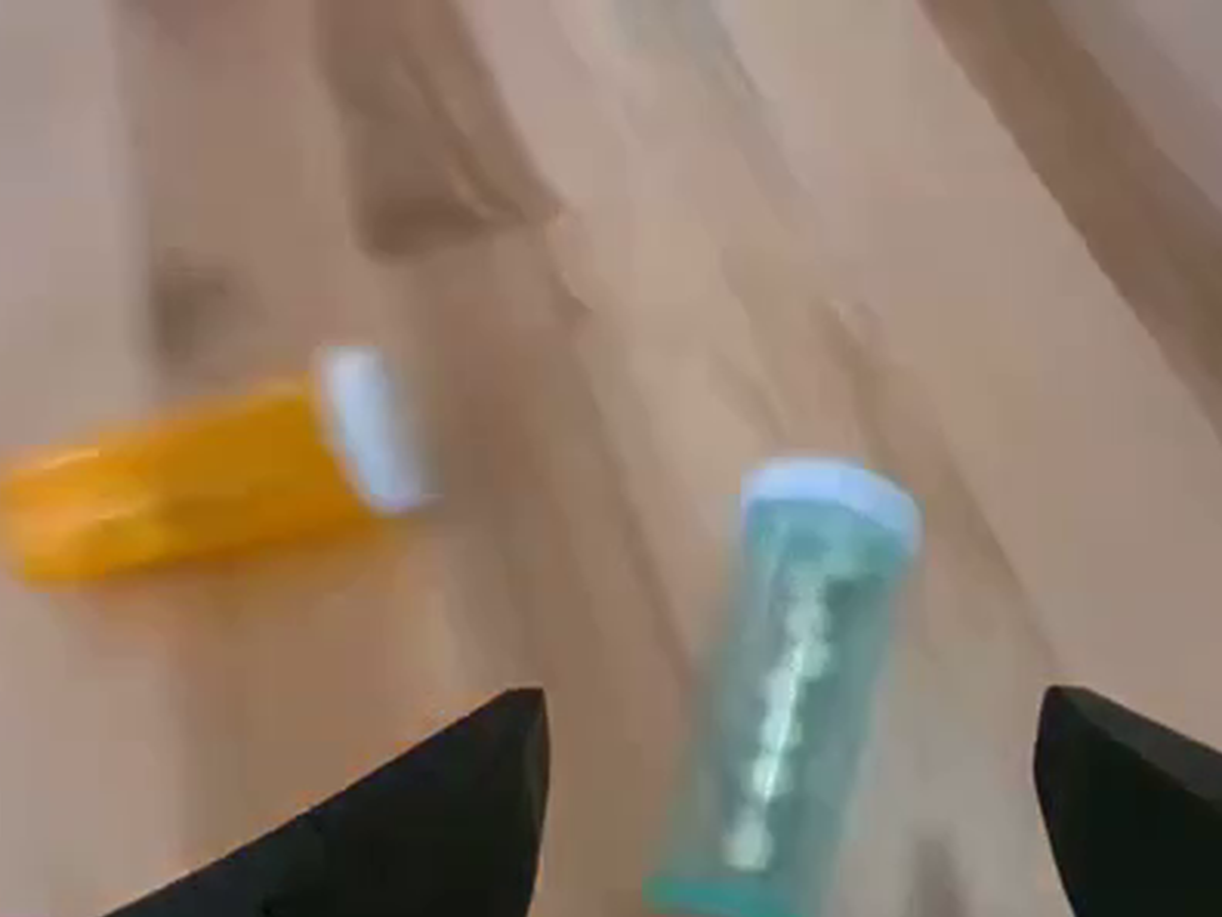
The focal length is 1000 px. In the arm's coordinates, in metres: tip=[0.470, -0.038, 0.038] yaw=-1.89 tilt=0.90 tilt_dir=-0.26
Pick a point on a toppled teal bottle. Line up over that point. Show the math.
Toppled teal bottle: at (779, 702)
Where the gripper would land: (801, 828)
Gap right in the picture ≈ -0.003 m
Gap up in the picture ≈ 0.019 m
Picture right, in the arm's axes = (cos(yaw), sin(yaw)) = (cos(-1.89), sin(-1.89)) = (-0.314, -0.949)
Picture up, in the arm's axes = (-sin(yaw), cos(yaw)) = (0.949, -0.314)
Move = gap right × picture right + gap up × picture up = -0.003 × (-0.314, -0.949) + 0.019 × (0.949, -0.314) = (0.019, -0.003) m
Goal = tip + move = (0.470, -0.038) + (0.019, -0.003) = (0.489, -0.041) m
Length of the move = √(0.019² + (-0.003)²) = 0.019 m
Lined up before the move (within 0.02 m)? 0.019 < 0.02, so yes
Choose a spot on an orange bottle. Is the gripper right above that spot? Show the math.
Orange bottle: at (195, 480)
Where the gripper would land: (801, 828)
Gap right in the picture ≈ -0.091 m
Gap up in the picture ≈ 0.049 m
Picture right, in the arm's axes = (cos(yaw), sin(yaw)) = (cos(-1.89), sin(-1.89)) = (-0.314, -0.949)
Picture up, in the arm's axes = (-sin(yaw), cos(yaw)) = (0.949, -0.314)
Move = gap right × picture right + gap up × picture up = -0.091 × (-0.314, -0.949) + 0.049 × (0.949, -0.314) = (0.075, 0.071) m
Goal = tip + move = (0.470, -0.038) + (0.075, 0.071) = (0.545, 0.033) m
Length of the move = √(0.075² + 0.071²) = 0.103 m
Lined up (within 0.02 m)? 0.103 ≥ 0.02, so no
